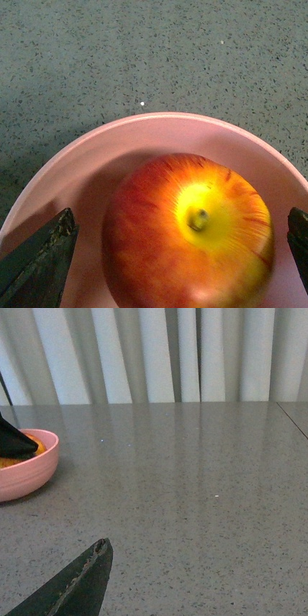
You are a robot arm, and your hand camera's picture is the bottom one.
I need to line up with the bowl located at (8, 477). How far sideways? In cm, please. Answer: left by 20.5 centimeters
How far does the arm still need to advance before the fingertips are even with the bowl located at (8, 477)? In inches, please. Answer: 7.2 inches
